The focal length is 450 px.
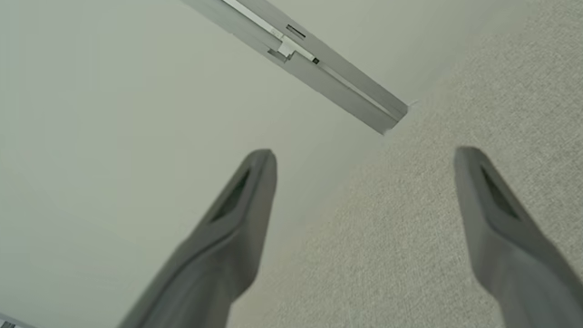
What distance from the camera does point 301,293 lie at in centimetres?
45.0

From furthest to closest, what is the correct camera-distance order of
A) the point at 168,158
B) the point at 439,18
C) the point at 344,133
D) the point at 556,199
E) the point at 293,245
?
the point at 168,158
the point at 344,133
the point at 439,18
the point at 293,245
the point at 556,199

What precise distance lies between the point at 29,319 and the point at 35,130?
0.57m

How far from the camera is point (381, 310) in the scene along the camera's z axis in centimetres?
31.6

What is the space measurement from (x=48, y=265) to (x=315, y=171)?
671mm

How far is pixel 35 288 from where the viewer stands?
1.15m

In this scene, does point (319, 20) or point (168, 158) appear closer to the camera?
point (319, 20)

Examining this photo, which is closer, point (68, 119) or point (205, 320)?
point (205, 320)

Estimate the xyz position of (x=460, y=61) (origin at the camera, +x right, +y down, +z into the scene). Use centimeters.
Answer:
(17.0, -10.3, 42.9)

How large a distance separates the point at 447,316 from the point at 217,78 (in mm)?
627

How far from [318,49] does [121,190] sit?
0.51 meters

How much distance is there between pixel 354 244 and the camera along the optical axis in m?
0.40

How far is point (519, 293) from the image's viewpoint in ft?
0.24

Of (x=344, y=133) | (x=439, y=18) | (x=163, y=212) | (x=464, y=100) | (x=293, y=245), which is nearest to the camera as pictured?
(x=464, y=100)

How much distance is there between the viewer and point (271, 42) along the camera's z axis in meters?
0.75

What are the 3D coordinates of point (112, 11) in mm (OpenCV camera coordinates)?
(-290, -251, 754)

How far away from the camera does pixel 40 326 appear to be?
1235mm

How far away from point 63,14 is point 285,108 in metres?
0.40

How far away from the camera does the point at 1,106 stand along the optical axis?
0.89 m

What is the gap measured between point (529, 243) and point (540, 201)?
0.608 ft

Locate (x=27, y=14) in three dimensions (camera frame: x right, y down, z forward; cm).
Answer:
(-43.8, -25.0, 78.0)

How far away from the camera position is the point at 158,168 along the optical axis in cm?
91.9

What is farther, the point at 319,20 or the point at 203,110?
the point at 203,110
